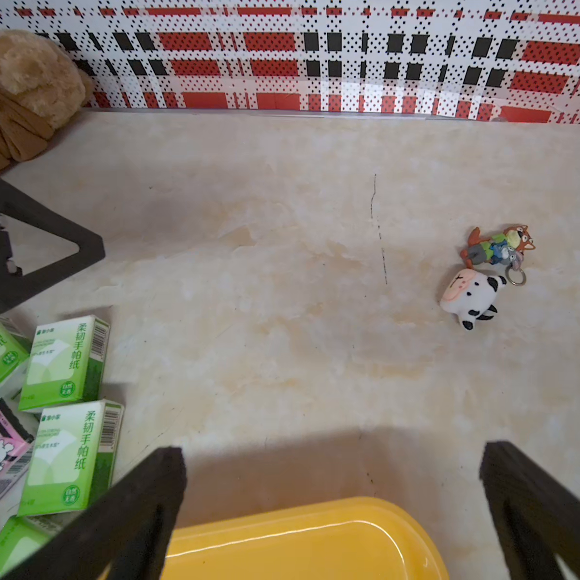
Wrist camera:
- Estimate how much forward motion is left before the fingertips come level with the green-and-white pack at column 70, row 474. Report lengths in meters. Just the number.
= 0.107
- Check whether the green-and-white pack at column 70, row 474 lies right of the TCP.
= Nope
